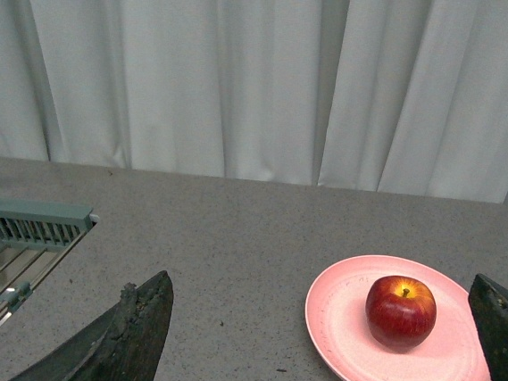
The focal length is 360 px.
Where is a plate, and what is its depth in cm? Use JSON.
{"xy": [443, 375], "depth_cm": 39.6}
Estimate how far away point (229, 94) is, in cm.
69.0
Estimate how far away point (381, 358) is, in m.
0.410
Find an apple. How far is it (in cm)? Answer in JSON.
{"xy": [399, 303], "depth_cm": 38.7}
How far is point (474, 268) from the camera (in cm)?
56.7
